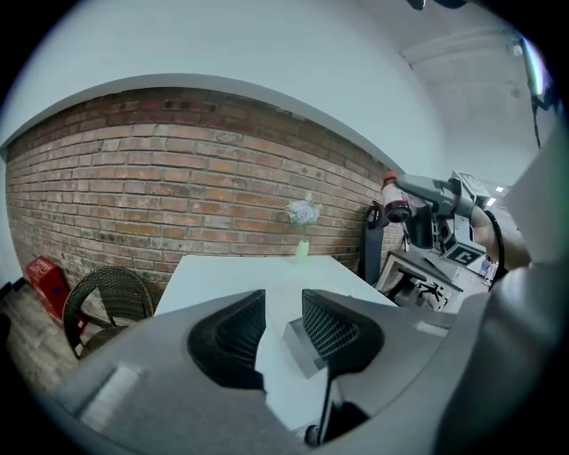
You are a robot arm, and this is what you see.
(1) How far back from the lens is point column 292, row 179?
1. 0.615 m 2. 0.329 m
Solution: 1.
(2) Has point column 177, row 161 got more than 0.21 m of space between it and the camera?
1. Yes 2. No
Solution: 1.
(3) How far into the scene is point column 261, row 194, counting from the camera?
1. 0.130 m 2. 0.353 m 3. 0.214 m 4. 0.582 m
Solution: 4.
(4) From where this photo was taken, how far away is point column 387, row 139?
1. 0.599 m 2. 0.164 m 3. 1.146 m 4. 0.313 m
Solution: 1.
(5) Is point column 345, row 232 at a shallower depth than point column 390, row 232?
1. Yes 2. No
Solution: 1.
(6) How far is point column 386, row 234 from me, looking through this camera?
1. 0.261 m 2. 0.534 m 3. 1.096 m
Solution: 3.
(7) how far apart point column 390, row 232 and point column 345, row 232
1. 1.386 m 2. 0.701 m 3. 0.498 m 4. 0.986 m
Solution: 2.
